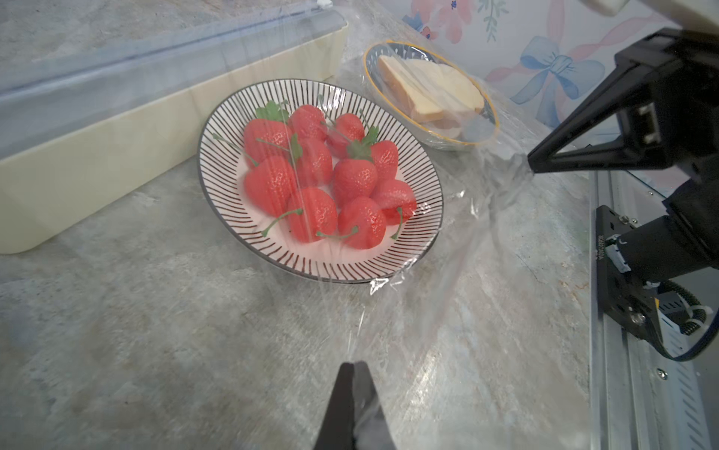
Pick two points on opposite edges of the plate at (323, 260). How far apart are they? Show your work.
True span ≈ 19.8 cm
Opposite edges: (205, 123), (435, 238)
Span in the image = √((435 - 205)² + (238 - 123)²) = 257 px
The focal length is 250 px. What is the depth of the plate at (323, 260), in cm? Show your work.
Distance = focal length × true span / span in the image = 250 × 19.8 / 257 = 19.3 cm
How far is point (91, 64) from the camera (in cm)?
15.3
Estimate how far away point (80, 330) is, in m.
0.138
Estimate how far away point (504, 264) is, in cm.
27.1
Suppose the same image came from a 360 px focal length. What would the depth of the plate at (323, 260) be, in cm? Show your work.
Distance = focal length × true span / span in the image = 360 × 19.8 / 257 = 27.7 cm
